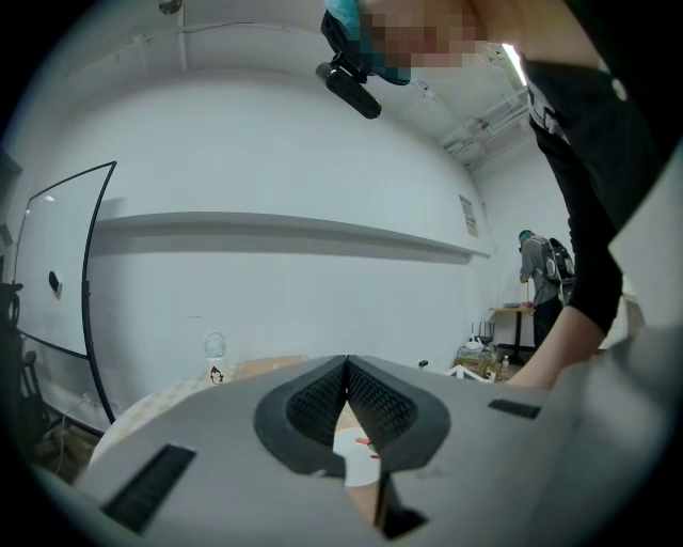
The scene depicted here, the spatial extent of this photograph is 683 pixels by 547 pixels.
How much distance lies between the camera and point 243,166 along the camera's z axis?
25.57 inches

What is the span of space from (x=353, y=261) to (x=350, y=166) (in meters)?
0.612

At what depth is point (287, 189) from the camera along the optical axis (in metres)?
0.732

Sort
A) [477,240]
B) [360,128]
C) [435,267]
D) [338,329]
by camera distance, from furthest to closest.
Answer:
[477,240], [435,267], [360,128], [338,329]

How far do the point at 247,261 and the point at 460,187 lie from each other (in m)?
2.344

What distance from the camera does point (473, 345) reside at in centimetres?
128.0

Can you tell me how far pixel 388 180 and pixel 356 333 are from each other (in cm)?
107.0

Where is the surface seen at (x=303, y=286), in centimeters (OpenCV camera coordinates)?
(-20.6, 6.7, 85.4)

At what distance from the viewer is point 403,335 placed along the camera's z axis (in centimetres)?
108.9

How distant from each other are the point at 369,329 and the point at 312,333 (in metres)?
0.368

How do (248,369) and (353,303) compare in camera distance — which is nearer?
(248,369)

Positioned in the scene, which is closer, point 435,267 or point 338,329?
point 338,329

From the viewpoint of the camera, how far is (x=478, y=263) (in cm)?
172.1

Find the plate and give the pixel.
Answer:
[355,447]

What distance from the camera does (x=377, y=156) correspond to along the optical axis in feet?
3.361

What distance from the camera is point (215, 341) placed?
0.437 metres

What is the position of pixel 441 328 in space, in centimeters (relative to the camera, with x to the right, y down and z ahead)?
(89.1, 48.6, 127.5)

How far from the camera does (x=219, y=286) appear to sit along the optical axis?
686mm
